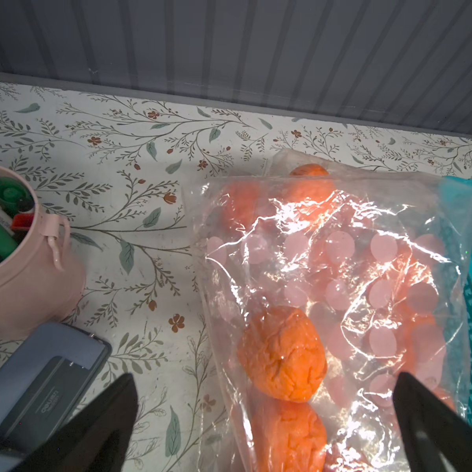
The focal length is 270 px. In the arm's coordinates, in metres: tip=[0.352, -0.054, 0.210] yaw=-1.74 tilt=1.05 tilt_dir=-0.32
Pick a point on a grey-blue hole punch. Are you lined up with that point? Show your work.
Grey-blue hole punch: at (21, 392)
Where the gripper would land if lowered vertically: (212, 404)
Offset right in the image: about -0.141 m
Offset up in the image: about 0.004 m
Image right, in the arm's axes = (cos(yaw), sin(yaw)) = (cos(-1.74), sin(-1.74)) = (-0.168, -0.986)
Image up, in the arm's axes = (-sin(yaw), cos(yaw)) = (0.986, -0.168)
Move = offset right * image right + offset up * image up = -0.141 * (-0.168, -0.986) + 0.004 * (0.986, -0.168) = (0.028, 0.138) m
Target = tip + move = (0.352, -0.054) + (0.028, 0.138) = (0.380, 0.084) m
Distance to move = sqrt(0.028^2 + 0.138^2) = 0.141 m
Lined up (within 0.02 m)? 0.141 >= 0.02, so no
